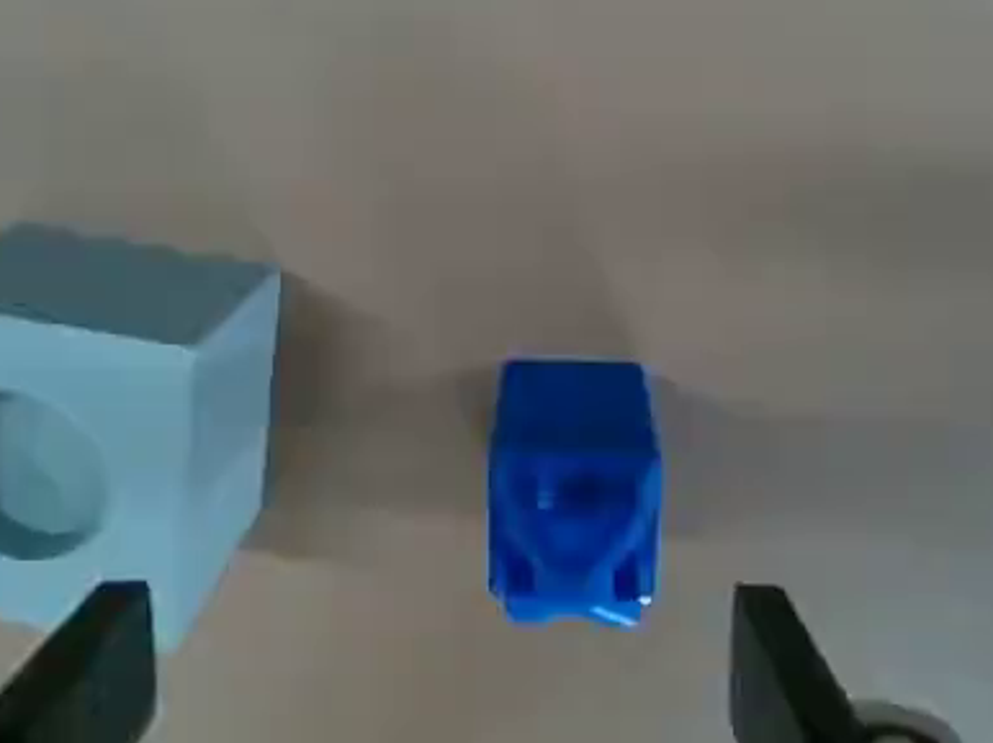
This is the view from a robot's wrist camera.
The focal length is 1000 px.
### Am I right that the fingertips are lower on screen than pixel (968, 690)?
No.

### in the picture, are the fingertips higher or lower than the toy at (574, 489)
In the picture, the fingertips appear lower than the toy at (574, 489).

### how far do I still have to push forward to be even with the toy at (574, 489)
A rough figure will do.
4 in ahead.

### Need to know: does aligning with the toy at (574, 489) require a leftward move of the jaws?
no

